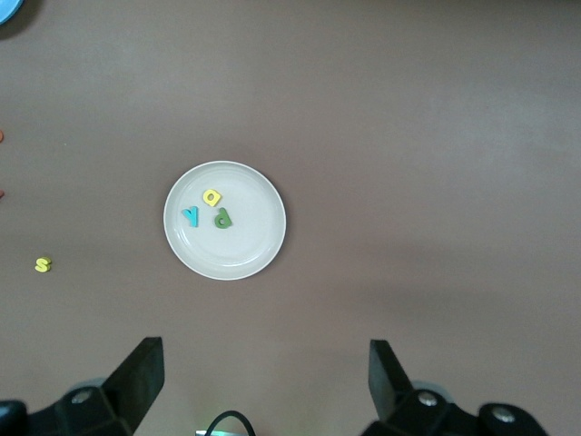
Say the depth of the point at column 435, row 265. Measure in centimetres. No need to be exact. Roughly 61 centimetres
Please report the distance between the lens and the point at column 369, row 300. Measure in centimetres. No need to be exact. Roughly 63 centimetres
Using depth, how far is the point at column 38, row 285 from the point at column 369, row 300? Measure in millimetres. Roughly 588 millimetres
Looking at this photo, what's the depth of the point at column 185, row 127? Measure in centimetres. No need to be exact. Roughly 56 centimetres
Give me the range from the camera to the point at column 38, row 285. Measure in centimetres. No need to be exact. Roughly 62 centimetres
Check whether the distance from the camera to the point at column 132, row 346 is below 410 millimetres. No
